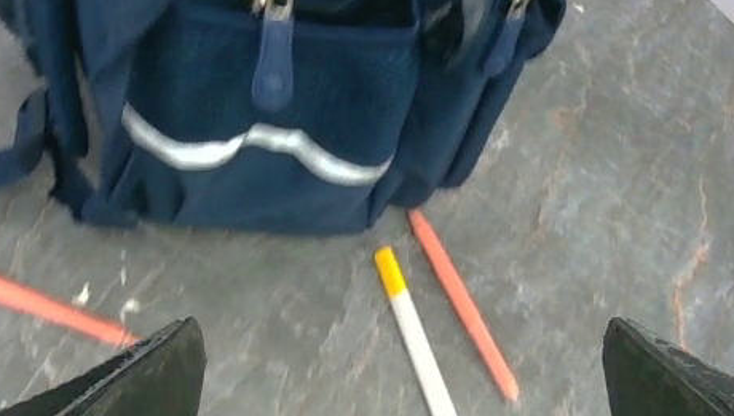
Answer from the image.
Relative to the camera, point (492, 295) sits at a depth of 43.5 cm.
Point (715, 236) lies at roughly 51.3 cm from the camera.
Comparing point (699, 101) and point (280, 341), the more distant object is point (699, 101).
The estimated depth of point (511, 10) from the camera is 24.4 cm.
